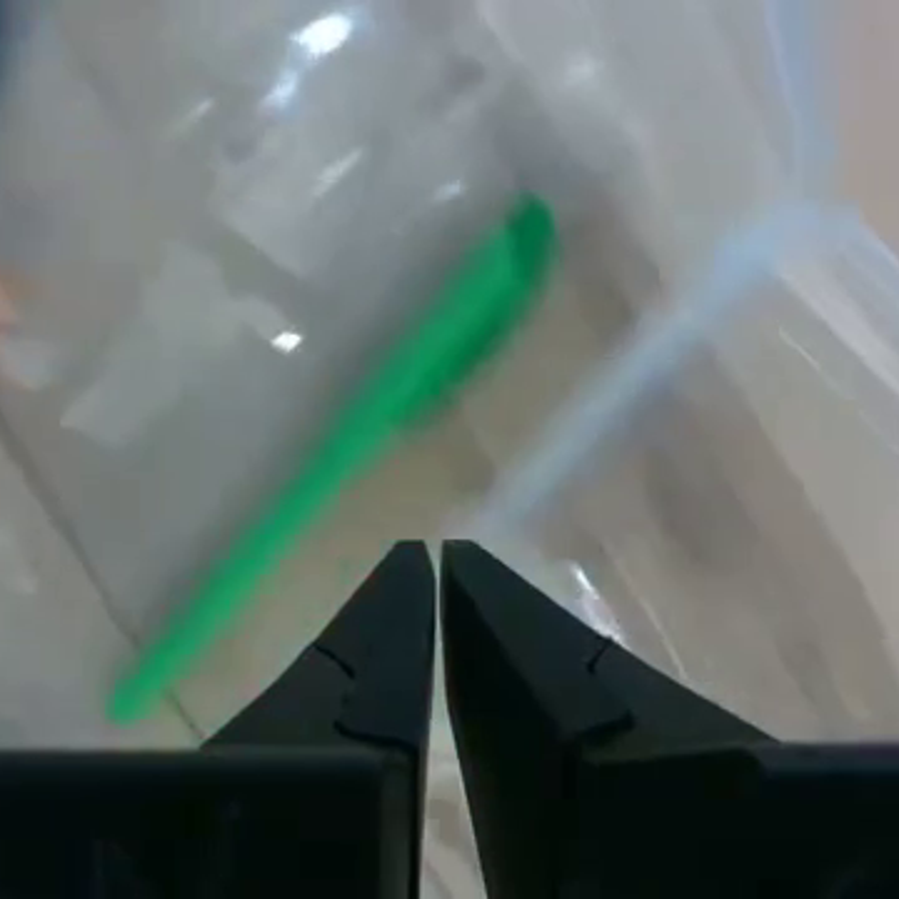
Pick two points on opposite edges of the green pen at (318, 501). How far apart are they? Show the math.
Real size ≈ 14.0 cm
Edges: (142, 716), (553, 216)
Apparent size = √((553 − 142)² + (716 − 216)²) = 647 px
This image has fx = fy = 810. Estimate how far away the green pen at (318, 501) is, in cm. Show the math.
Depth = focal length × real size ÷ apparent size = 810 × 14.0 ÷ 647 = 17.5 cm
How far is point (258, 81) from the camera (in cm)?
16.8
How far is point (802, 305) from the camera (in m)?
0.179
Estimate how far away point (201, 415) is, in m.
0.172
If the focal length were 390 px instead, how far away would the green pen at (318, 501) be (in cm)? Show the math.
Depth = focal length × real size ÷ apparent size = 390 × 14.0 ÷ 647 = 8.4 cm
